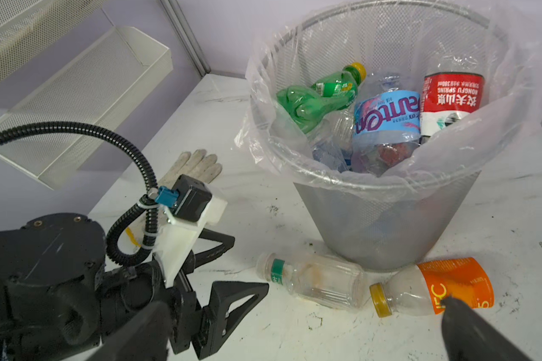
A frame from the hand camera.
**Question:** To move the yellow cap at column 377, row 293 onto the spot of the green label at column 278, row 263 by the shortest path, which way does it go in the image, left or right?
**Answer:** left

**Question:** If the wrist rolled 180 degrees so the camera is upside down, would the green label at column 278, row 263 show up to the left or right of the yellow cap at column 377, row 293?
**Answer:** right

